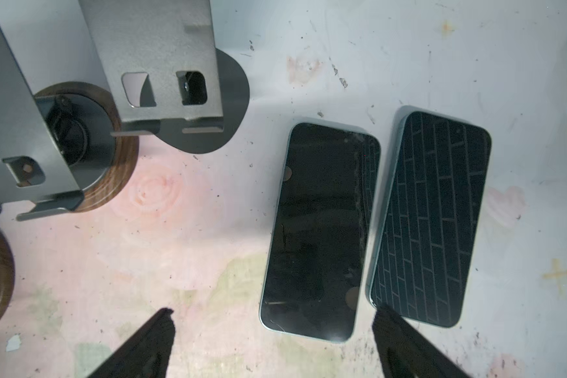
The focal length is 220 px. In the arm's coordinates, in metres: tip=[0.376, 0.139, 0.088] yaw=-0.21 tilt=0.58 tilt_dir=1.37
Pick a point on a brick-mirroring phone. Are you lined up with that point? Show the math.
Brick-mirroring phone: pixel (432, 221)
Spot straight below the gripper: (268, 275)
Offset right in the picture ≈ 0.124 m
Offset up in the picture ≈ 0.037 m
Picture right, in the arm's axes = (cos(yaw), sin(yaw)) = (cos(-0.21), sin(-0.21)) = (0.978, -0.208)
Picture up, in the arm's axes = (-sin(yaw), cos(yaw)) = (0.208, 0.978)
Move = offset right * picture right + offset up * picture up = 0.124 * (0.978, -0.208) + 0.037 * (0.208, 0.978) = (0.129, 0.010) m
Goal = tip + move = (0.376, 0.139) + (0.129, 0.010) = (0.505, 0.149) m
Distance to move = sqrt(0.129^2 + 0.010^2) = 0.129 m
Lined up (within 0.02 m)? 0.129 >= 0.02, so no
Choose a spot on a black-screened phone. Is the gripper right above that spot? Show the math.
Black-screened phone: pixel (321, 231)
Spot straight below the gripper: (268, 275)
Offset right in the picture ≈ 0.040 m
Offset up in the picture ≈ 0.030 m
Picture right, in the arm's axes = (cos(yaw), sin(yaw)) = (cos(-0.21), sin(-0.21)) = (0.978, -0.208)
Picture up, in the arm's axes = (-sin(yaw), cos(yaw)) = (0.208, 0.978)
Move = offset right * picture right + offset up * picture up = 0.040 * (0.978, -0.208) + 0.030 * (0.208, 0.978) = (0.045, 0.021) m
Goal = tip + move = (0.376, 0.139) + (0.045, 0.021) = (0.421, 0.160) m
Distance to move = sqrt(0.045^2 + 0.021^2) = 0.050 m
Lined up (within 0.02 m)? 0.050 >= 0.02, so no
